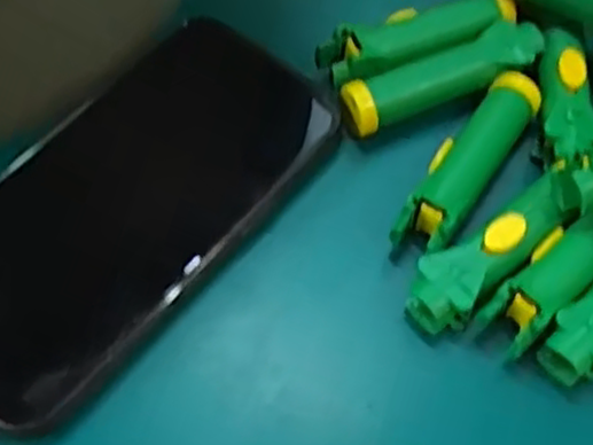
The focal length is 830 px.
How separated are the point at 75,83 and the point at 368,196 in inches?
4.59

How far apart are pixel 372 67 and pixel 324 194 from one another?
0.052 m

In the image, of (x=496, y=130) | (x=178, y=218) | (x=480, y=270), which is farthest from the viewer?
(x=178, y=218)

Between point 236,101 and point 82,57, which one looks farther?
point 236,101

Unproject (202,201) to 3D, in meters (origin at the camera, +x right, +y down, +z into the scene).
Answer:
(-0.038, -0.009, 0.340)

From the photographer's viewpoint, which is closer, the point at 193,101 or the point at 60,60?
the point at 60,60

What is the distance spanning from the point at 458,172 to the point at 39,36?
149 mm

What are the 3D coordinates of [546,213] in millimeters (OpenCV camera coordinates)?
(86, -3, 286)

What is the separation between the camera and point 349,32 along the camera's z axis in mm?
318

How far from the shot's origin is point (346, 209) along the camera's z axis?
30.5 centimetres

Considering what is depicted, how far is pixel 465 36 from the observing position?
32.3cm

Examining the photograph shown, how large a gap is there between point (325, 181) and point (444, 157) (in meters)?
0.045

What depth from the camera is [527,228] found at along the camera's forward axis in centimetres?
28.4

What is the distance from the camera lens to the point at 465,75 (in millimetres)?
317

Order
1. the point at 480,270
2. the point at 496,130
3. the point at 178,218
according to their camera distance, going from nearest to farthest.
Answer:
the point at 480,270
the point at 496,130
the point at 178,218

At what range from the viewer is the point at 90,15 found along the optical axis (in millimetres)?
290

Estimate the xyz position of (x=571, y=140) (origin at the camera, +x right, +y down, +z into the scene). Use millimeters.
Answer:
(99, -30, 299)

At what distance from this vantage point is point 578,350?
0.860ft

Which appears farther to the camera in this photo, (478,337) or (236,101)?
(236,101)

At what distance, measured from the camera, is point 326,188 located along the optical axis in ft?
1.013

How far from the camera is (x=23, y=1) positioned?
0.259 metres

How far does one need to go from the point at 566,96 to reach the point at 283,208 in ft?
0.371

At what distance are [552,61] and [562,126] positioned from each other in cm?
3.0
